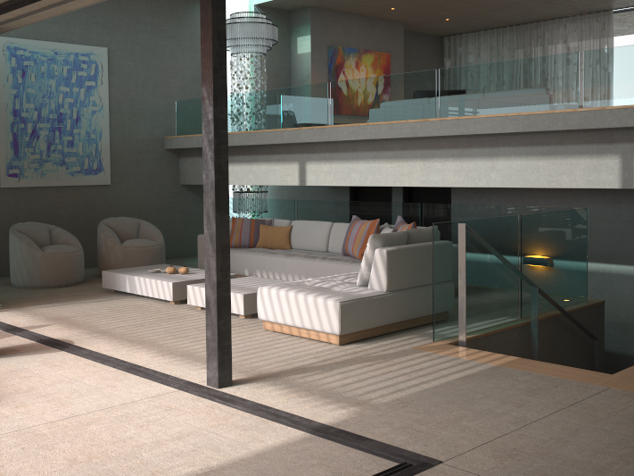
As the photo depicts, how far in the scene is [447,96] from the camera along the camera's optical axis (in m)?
8.90

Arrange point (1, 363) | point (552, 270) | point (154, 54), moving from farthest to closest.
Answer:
point (154, 54) → point (552, 270) → point (1, 363)

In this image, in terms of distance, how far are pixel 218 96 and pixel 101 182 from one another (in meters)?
7.02

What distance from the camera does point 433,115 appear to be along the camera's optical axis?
29.7ft

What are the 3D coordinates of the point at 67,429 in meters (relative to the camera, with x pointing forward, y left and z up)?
(4.46, 1.42, -1.09)

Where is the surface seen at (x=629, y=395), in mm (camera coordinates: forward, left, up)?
(5100, -1941, -975)

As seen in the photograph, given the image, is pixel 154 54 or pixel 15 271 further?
pixel 154 54

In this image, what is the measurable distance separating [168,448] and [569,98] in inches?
219

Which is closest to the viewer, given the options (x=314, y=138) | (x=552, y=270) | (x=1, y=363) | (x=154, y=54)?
(x=1, y=363)

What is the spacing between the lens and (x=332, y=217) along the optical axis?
11072 mm

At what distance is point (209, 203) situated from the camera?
16.8 ft

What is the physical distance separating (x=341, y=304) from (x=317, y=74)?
845 cm

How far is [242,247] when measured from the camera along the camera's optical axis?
10383 millimetres

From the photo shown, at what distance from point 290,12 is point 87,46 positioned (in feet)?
14.1

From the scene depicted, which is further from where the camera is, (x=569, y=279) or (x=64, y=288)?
(x=64, y=288)

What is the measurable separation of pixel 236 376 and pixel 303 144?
18.4ft

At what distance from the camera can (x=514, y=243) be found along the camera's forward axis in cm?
744

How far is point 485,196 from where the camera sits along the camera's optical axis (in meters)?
10.7

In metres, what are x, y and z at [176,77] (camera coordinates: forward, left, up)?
(12.50, 2.27, 2.59)

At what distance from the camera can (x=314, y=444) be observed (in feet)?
13.9

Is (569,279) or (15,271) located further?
(15,271)

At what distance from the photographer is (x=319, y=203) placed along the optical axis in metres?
11.2

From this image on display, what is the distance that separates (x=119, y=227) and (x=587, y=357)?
6176 millimetres
